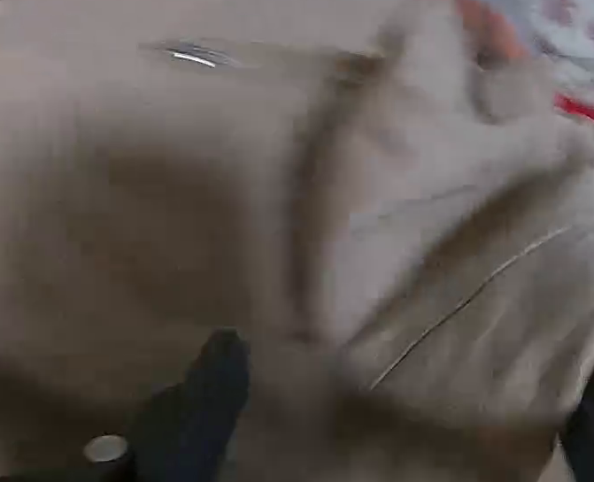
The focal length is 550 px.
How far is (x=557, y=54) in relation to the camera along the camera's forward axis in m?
0.363

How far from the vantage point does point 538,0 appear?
33.5cm

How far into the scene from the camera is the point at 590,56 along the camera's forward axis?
1.218ft

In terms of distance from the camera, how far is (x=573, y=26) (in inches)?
13.90

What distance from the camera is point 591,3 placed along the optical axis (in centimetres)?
34.6
